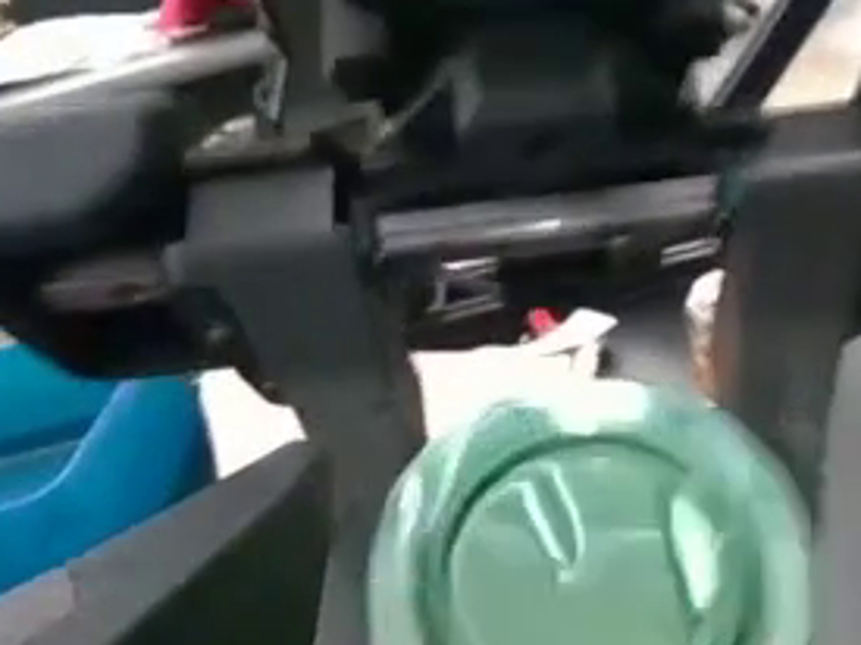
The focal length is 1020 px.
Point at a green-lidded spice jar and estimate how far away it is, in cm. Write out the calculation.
Pixel: (587, 571)
Endpoints: (371, 619), (809, 619)
Apparent size = 809 - 371 = 438 px
Real size: about 4.1 cm
Distance = focal length * real size / apparent size = 1020 * 4.1 / 438 = 9.5 cm
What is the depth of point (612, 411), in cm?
10.5
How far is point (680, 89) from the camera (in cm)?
16.1
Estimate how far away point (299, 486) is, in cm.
9.4
